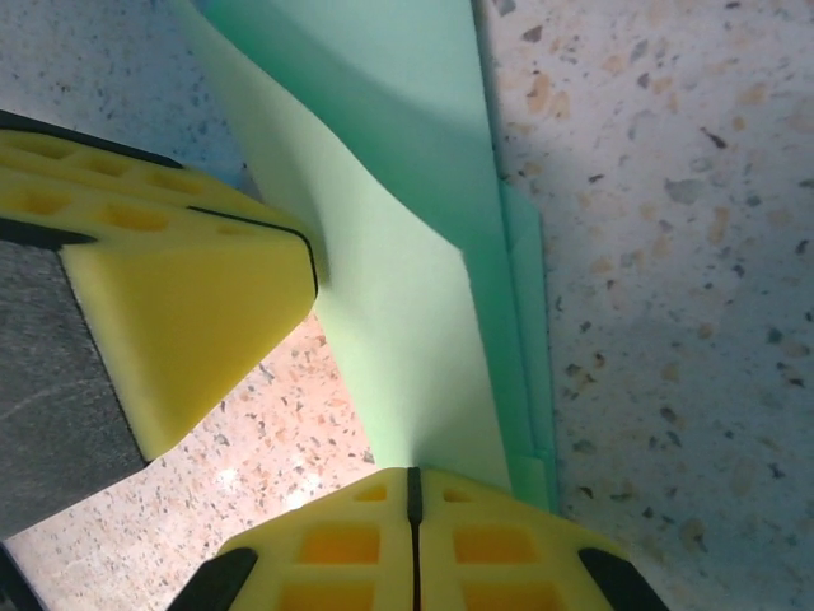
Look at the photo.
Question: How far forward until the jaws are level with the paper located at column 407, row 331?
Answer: approximately 0.009 meters

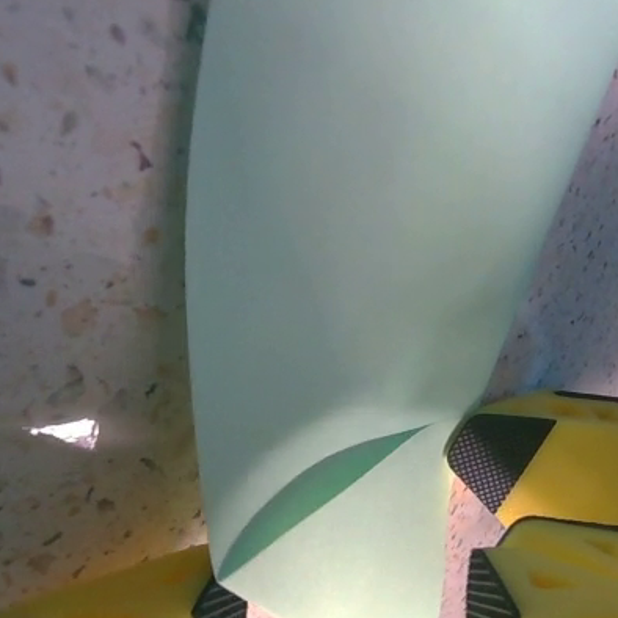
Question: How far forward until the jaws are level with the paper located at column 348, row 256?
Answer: approximately 0.022 meters

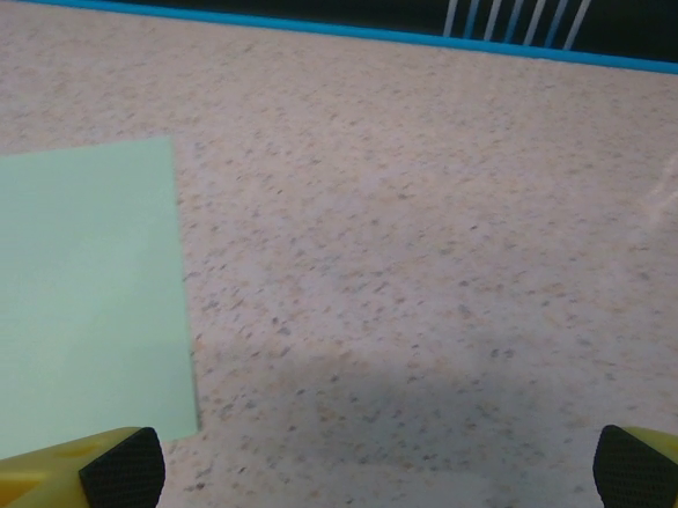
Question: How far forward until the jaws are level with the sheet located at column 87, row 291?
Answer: approximately 0.114 meters

